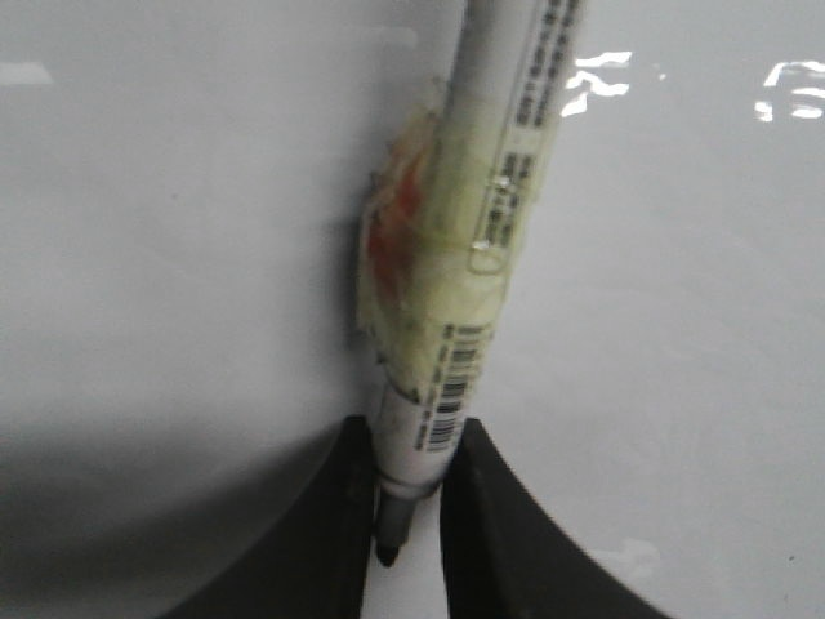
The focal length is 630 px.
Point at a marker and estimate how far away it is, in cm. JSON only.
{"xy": [445, 218], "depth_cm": 8.2}
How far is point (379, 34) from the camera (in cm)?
10.5
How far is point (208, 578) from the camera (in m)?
0.136
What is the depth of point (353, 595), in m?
0.064
